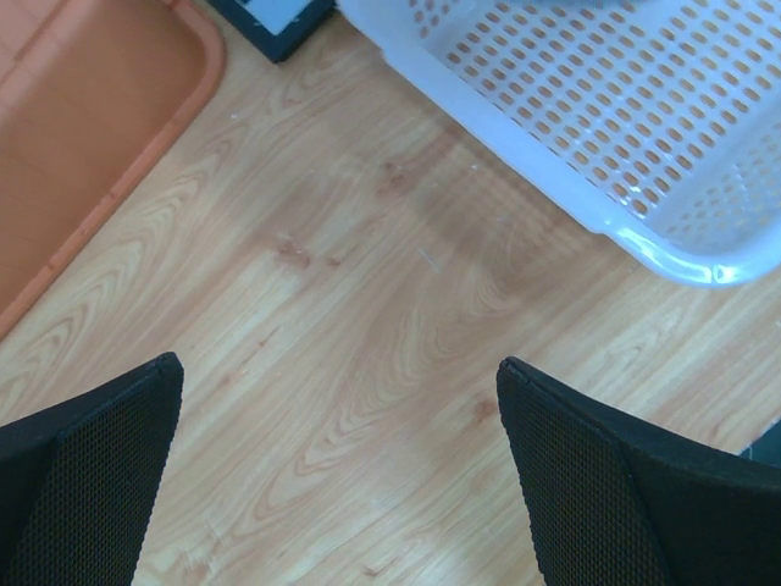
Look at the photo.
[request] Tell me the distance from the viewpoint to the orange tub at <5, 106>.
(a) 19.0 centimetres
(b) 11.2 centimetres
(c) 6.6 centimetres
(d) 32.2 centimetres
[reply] d
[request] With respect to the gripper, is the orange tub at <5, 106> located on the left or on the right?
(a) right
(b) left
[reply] b
